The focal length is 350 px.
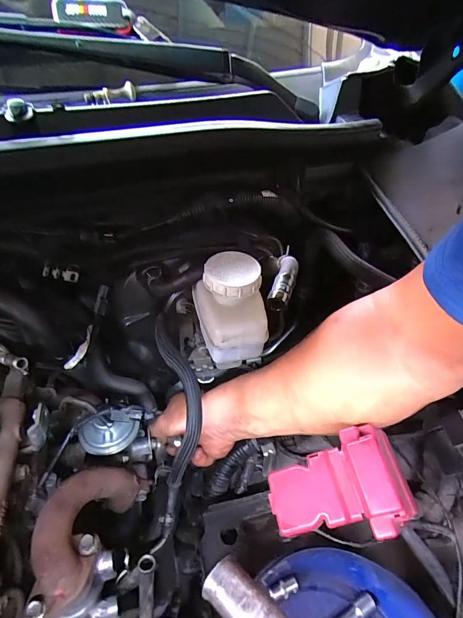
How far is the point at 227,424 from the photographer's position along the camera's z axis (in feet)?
1.331

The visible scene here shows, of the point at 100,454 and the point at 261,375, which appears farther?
the point at 100,454

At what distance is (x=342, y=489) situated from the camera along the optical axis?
281 mm

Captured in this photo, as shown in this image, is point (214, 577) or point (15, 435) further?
point (15, 435)

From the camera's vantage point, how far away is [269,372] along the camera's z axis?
1.233 feet

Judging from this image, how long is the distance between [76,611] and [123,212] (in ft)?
1.243

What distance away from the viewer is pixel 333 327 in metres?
0.326

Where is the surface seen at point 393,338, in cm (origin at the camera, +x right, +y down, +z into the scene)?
(13.0, 2.3, 28.5)

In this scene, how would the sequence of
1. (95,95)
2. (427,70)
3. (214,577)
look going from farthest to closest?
1. (427,70)
2. (95,95)
3. (214,577)

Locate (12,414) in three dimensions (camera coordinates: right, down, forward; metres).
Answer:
(-0.215, 0.104, 0.349)

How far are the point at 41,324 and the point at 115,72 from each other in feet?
0.963

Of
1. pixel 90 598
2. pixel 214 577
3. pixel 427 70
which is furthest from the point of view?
pixel 427 70

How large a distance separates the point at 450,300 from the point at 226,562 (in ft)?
0.853

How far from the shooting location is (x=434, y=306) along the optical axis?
0.246 metres

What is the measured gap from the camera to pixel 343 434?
1.000 ft

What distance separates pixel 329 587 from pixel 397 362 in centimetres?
27.7

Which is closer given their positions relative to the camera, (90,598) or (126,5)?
(90,598)

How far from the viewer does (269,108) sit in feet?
1.375

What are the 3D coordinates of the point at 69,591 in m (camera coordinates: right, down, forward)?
(-0.137, 0.238, 0.299)

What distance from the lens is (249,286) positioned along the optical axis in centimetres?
32.6

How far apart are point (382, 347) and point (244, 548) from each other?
295mm

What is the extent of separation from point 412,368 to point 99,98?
404 mm

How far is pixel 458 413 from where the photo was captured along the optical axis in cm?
31.3
